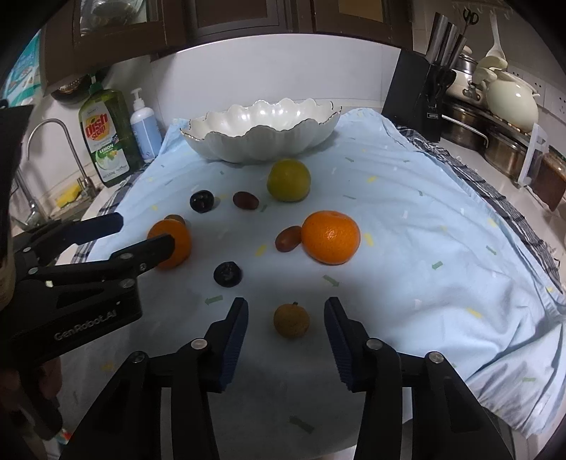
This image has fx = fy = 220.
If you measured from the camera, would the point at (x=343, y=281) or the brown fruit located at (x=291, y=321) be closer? It looks like the brown fruit located at (x=291, y=321) is nearer.
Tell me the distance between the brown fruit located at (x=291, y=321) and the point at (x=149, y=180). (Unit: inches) roughly 14.0 inches
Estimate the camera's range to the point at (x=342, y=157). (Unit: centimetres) Roughly 31.2 centimetres from the viewpoint.
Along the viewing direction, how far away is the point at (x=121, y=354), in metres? 0.117 metres or so.
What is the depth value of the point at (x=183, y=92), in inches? 14.8 inches.
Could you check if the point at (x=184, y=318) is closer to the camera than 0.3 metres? yes
